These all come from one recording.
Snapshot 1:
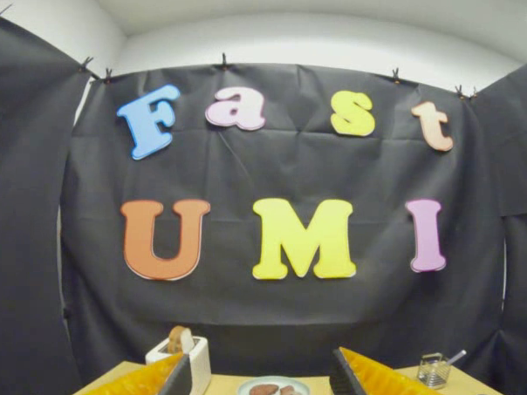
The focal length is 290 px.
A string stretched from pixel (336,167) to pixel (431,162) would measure 46 centimeters.
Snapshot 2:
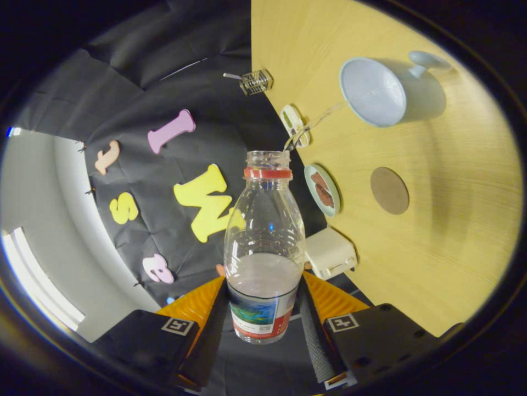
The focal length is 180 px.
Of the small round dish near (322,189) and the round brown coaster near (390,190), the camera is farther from the small round dish.
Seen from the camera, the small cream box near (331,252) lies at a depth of 56 centimeters.
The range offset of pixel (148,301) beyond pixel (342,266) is 50 centimeters.
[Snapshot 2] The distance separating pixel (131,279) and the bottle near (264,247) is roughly 157 centimeters.
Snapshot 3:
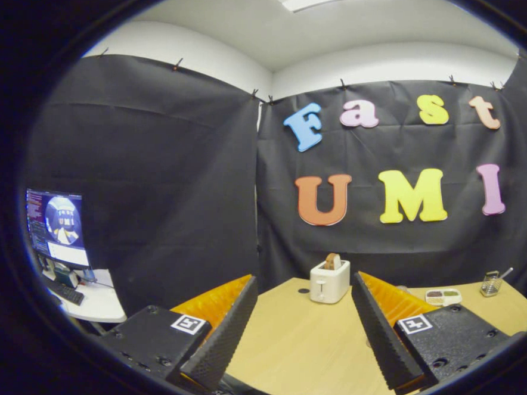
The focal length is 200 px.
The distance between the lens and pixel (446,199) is 66 centimeters.
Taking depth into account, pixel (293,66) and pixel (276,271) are 199 centimeters apart.
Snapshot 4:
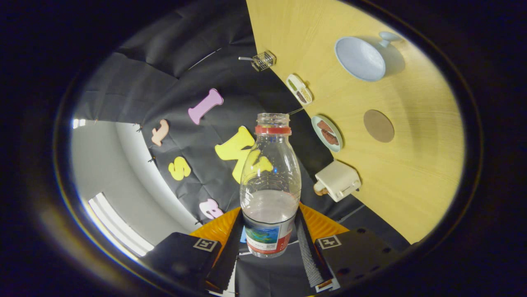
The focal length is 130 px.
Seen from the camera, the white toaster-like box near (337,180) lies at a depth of 53 centimeters.
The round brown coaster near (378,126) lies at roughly 24 centimeters from the camera.
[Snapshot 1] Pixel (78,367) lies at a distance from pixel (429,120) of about 197 centimeters.
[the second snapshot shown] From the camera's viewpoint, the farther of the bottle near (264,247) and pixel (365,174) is pixel (365,174).
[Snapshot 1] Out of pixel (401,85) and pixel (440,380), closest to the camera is pixel (440,380).
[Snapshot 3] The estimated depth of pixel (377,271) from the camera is 82 centimeters.
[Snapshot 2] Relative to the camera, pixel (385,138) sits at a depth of 25 centimeters.
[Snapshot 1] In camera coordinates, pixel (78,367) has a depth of 76 centimeters.
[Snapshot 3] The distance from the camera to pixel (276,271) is 117 centimeters.
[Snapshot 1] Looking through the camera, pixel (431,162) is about 110 centimeters away.
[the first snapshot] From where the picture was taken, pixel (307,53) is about 134 centimeters away.
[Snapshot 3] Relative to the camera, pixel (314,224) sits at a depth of 107 centimeters.
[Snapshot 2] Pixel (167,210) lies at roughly 90 centimeters from the camera.
